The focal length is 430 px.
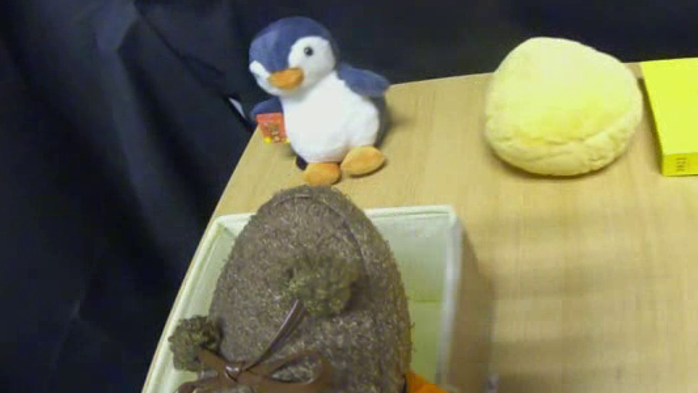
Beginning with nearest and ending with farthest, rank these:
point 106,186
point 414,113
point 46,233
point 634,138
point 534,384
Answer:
point 534,384 → point 634,138 → point 414,113 → point 46,233 → point 106,186

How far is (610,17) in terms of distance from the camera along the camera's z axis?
479 mm

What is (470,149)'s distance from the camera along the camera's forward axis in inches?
19.94

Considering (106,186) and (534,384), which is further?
(106,186)

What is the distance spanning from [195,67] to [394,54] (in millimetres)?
457

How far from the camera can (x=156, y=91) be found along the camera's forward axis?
86.3cm

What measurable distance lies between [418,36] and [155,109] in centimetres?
59.2

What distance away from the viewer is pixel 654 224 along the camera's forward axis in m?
0.344

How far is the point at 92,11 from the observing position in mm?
702

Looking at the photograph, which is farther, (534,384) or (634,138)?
(634,138)

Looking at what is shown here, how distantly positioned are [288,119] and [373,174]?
0.134 m

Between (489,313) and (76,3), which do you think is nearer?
(489,313)

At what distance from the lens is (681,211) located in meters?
0.336

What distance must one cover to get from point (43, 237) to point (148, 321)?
0.328 meters

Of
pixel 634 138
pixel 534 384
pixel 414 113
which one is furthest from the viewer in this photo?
pixel 414 113

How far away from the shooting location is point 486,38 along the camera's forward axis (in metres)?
0.617

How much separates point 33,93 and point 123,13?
0.264 m

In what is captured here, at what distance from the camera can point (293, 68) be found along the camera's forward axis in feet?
1.484

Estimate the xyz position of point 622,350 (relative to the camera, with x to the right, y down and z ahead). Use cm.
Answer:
(22.8, 15.0, 28.8)

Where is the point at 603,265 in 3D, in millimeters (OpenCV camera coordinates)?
(235, 74, 347)

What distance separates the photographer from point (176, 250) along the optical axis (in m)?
0.992

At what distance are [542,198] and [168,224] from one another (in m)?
0.839

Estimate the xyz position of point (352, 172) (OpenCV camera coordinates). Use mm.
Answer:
(5, -35, 539)
